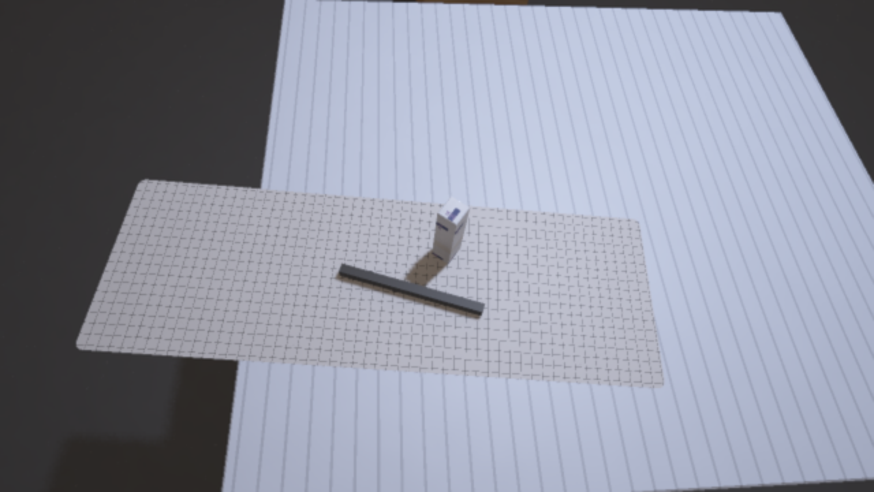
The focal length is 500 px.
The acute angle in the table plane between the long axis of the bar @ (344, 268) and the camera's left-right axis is 15 degrees.
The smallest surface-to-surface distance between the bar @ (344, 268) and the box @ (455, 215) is 3.9 cm.
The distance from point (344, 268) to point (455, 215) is 14.1 cm.
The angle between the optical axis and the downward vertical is 28 degrees.
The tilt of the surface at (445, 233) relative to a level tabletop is 90 degrees.
